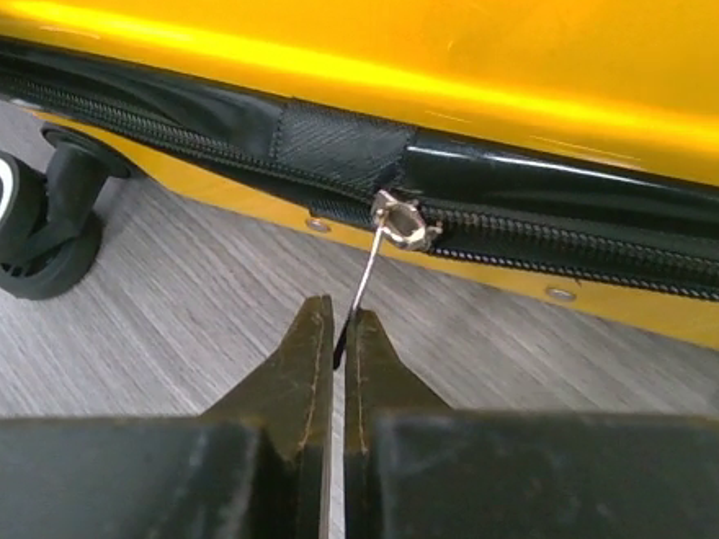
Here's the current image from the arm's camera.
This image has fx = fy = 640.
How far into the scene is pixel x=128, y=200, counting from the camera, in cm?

30.8

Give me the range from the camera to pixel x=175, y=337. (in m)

0.276

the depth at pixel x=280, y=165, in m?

0.141

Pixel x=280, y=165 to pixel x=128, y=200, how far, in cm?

19.3

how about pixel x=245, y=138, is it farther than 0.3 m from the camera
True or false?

false

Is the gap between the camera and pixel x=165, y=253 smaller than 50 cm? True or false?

true

